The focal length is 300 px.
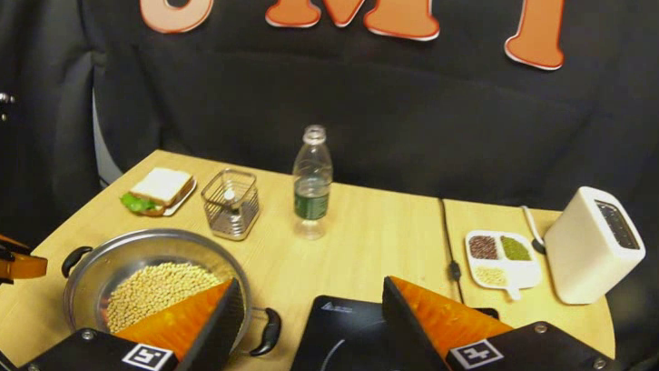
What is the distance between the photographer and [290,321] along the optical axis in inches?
15.18

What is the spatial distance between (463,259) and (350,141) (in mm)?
400

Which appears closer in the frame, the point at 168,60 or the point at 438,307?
the point at 438,307

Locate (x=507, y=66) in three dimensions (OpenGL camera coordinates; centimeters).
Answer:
(38.5, 27.0, -48.2)

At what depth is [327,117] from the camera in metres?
0.658

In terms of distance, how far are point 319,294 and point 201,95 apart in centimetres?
60.9

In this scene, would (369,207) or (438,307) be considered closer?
(438,307)

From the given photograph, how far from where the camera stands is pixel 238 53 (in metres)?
0.573

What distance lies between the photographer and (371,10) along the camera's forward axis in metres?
0.460

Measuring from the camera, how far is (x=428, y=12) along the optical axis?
1.444ft

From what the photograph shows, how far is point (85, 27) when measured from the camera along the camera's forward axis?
1.716 feet

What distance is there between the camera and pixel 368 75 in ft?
1.859

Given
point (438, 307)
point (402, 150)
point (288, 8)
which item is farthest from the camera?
point (402, 150)

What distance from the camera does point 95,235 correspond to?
43.8 centimetres

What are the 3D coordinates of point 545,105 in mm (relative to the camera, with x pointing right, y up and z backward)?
(509, 189, -512)

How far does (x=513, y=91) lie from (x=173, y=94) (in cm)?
86.2

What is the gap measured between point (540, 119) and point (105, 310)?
36.97 inches

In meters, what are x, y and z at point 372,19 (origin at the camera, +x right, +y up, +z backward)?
(0.090, 0.361, -0.475)

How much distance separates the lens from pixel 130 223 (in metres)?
0.487

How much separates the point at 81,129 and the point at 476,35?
3.753 feet

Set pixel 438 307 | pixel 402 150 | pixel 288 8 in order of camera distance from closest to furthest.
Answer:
1. pixel 438 307
2. pixel 288 8
3. pixel 402 150

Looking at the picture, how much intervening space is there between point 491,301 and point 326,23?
0.667 metres
